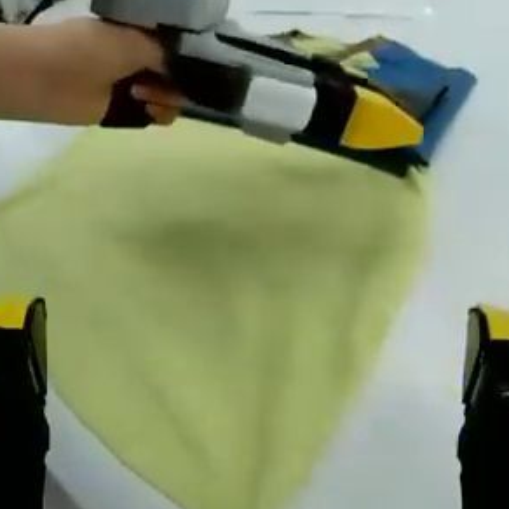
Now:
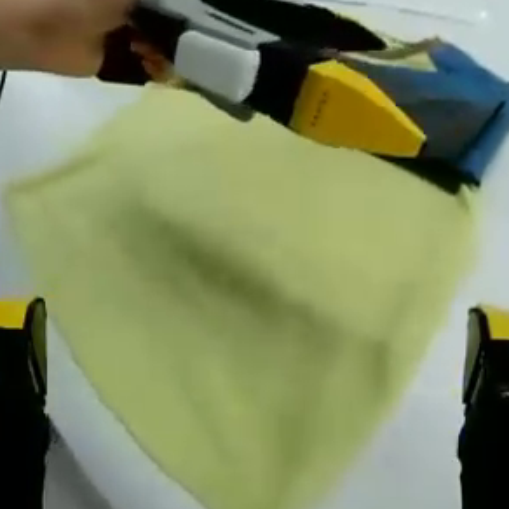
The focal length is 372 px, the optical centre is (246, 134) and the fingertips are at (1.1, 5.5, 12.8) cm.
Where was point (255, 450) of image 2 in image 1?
[225, 446]
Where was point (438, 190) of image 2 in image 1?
[384, 174]
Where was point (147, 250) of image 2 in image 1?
[111, 261]
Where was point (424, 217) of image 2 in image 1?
[373, 201]
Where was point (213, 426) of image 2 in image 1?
[182, 424]
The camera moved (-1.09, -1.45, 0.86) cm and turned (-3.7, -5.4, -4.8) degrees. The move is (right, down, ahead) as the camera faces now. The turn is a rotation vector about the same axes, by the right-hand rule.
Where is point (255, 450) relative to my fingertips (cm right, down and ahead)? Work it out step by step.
Same point in image 1: (225, 446)
Lens distortion: too large to triangulate
Depth by eye ≈ 12.3 cm
Right of the camera ≈ 0.4 cm
Down from the camera ≈ 14.3 cm
Offset = (right, down, depth) − fingertips = (0.4, 14.3, 12.3) − (1.1, 5.5, 12.8) = (-0.7, 8.8, -0.5) cm
Would the fingertips close on that exact spot? no
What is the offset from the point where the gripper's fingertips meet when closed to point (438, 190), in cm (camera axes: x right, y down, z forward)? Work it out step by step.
Same point in image 1: (384, 174)
Lens distortion: too large to triangulate
Depth by eye ≈ 21.5 cm
Right of the camera ≈ 12.4 cm
Down from the camera ≈ 3.6 cm
Offset = (right, down, depth) − fingertips = (12.4, 3.6, 21.5) − (1.1, 5.5, 12.8) = (11.3, -1.9, 8.7) cm
Would the fingertips close on that exact spot? no
